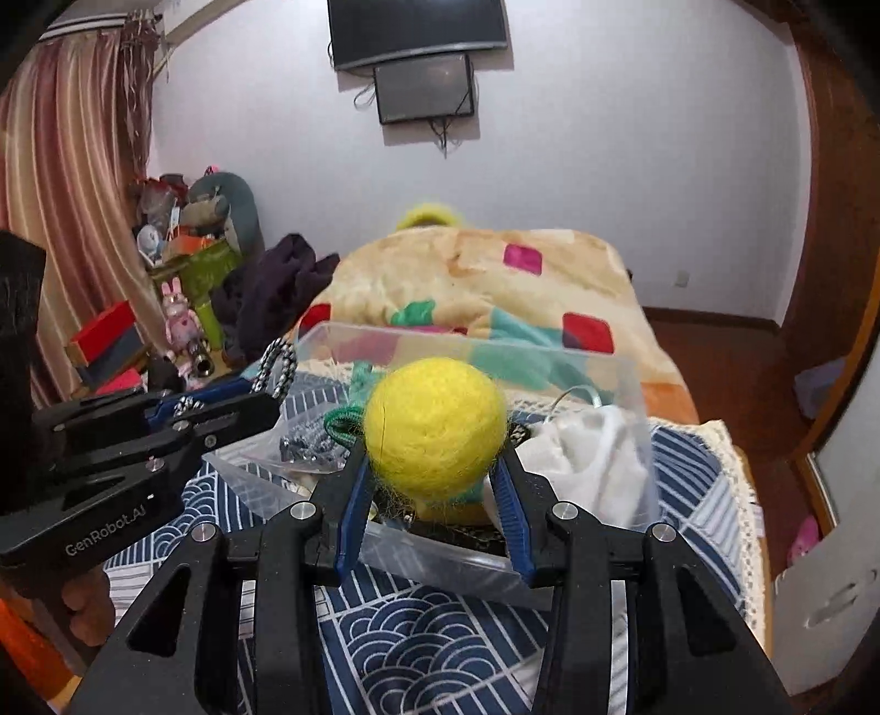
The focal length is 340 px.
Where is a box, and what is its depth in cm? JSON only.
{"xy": [550, 352], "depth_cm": 22.8}
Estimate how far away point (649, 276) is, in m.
1.366
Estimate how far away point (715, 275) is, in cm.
125.1
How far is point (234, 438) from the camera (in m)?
0.120
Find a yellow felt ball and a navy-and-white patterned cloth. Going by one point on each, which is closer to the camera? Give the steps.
Yellow felt ball: pixel (435, 421), depth: about 9.8 cm
Navy-and-white patterned cloth: pixel (440, 649), depth: about 13.4 cm
Depths: 9.8 < 13.4
Closer to the camera: yellow felt ball
